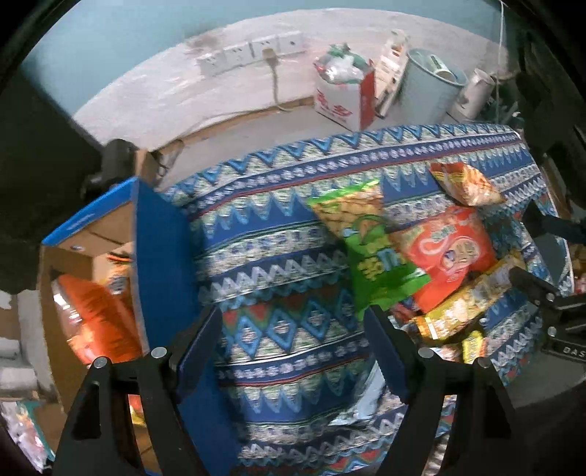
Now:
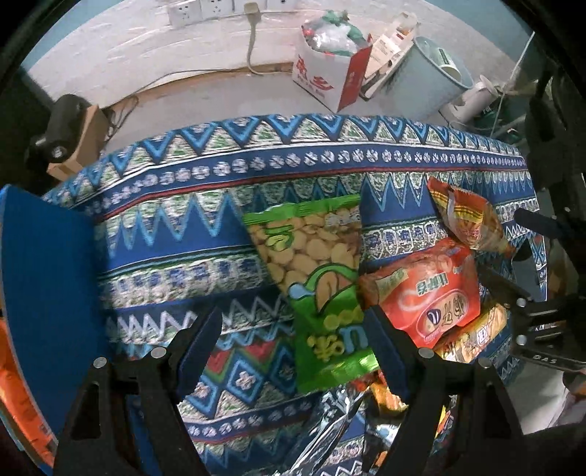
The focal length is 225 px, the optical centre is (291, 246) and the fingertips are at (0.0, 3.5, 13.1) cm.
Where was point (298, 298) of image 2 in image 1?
[348, 236]
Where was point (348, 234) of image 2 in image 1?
[374, 201]
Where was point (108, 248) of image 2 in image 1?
[205, 233]
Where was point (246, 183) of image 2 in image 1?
[304, 183]
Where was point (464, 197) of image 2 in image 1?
[453, 166]
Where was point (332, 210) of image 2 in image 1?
[362, 190]
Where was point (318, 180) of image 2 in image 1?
[350, 176]
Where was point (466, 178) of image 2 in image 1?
[461, 159]
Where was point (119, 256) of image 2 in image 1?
[217, 236]
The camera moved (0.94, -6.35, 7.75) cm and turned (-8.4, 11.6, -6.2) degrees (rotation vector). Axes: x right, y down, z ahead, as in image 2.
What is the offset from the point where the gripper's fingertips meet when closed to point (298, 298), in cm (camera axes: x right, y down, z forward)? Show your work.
Same point in image 1: (348, 236)
Lens distortion: small
Corrected for the turn = (348, 236) rotated by (8.4, -11.6, 6.2) degrees = (304, 207)
Shift in y = 207 - 298 = -91 px
Pixels from centre = 207 - 246 = -39 px
Depth = (focal length * move down - pixels from centre * move ahead) / shift = (225 * (-6.35) - (-39) * 7.75) / (-91) = (-1428.75 - (-302.25)) / (-91) = -1126.5 / (-91) = 12.4 cm
Right of the camera = (x - centre x) * depth / focal length = (298 - 291) * 12.4 / 225 = 0.4 cm
Down from the camera = (y - centre y) * depth / focal length = (298 - 246) * 12.4 / 225 = 2.9 cm
Offset = (right, down, depth) - fingertips = (0.4, 2.9, 12.4) - (0.0, 3.5, 13.1) = (0.4, -0.6, -0.7) cm
If I closed now, would that point be between the fingertips? yes
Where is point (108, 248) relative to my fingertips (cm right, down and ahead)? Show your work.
Same point in image 1: (205, 233)
Lens distortion: significant, but it mostly cancels in the depth
Corrected for the turn = (205, 233) rotated by (8.4, -11.6, 6.2) degrees = (149, 183)
Shift in y = 183 - 248 = -65 px
Pixels from centre = 183 - 246 = -63 px
Depth = (focal length * move down - pixels from centre * move ahead) / shift = (225 * (-6.35) - (-63) * 7.75) / (-65) = (-1428.75 - (-488.25)) / (-65) = -940.5 / (-65) = 14.5 cm
Right of the camera ~ -15.7 cm
Down from the camera ~ 0.1 cm
Offset = (right, down, depth) - fingertips = (-15.7, 0.1, 14.5) - (0.0, 3.5, 13.1) = (-15.7, -3.4, 1.4) cm
If I closed now, would that point be between the fingertips? no
